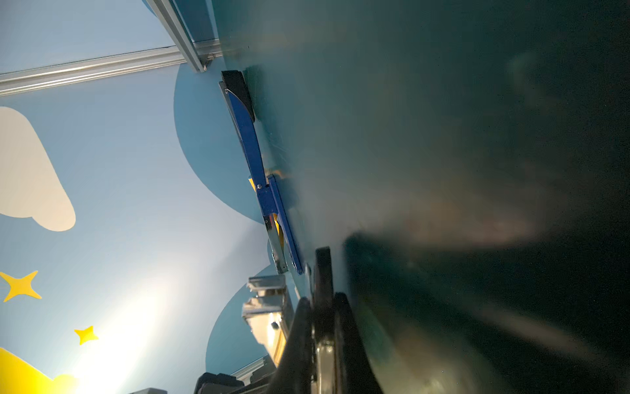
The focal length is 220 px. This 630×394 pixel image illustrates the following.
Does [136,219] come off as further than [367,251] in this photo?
Yes

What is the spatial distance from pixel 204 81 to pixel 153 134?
208mm

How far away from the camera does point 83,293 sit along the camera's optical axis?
0.64 meters

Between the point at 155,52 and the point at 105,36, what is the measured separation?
103mm

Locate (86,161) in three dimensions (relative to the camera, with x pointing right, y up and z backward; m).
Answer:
(-0.636, 0.051, -0.606)

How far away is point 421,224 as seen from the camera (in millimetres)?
46

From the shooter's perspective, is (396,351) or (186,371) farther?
(186,371)

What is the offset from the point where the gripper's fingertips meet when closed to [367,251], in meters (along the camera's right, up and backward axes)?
(0.019, 0.028, 0.017)

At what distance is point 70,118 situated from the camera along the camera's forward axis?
58.4cm

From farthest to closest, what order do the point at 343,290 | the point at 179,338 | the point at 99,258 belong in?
the point at 179,338 → the point at 99,258 → the point at 343,290

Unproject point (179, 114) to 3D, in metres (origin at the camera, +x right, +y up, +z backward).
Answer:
(-0.411, 0.188, -0.660)

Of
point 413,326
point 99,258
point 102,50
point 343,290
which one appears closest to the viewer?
point 413,326

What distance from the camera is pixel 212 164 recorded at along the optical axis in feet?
2.32

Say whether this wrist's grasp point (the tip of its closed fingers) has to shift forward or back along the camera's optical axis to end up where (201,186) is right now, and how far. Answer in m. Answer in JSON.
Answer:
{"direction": "forward", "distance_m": 0.610}

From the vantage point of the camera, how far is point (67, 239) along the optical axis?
0.61 meters

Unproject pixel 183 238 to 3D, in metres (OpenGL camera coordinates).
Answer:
(-0.431, -0.171, -0.708)

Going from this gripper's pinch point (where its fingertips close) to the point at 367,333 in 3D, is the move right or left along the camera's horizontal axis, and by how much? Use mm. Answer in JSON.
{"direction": "right", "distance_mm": 25}

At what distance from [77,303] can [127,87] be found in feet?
1.97

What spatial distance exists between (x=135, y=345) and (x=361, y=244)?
38.67 inches

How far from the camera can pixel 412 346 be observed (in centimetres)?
6.6

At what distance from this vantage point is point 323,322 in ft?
0.26

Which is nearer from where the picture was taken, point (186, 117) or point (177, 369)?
point (186, 117)

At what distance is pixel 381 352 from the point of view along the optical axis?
9.6cm

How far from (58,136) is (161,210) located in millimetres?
298

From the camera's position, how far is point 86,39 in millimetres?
500

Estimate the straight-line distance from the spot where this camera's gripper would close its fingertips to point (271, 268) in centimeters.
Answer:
78.2

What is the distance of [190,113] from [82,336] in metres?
0.70
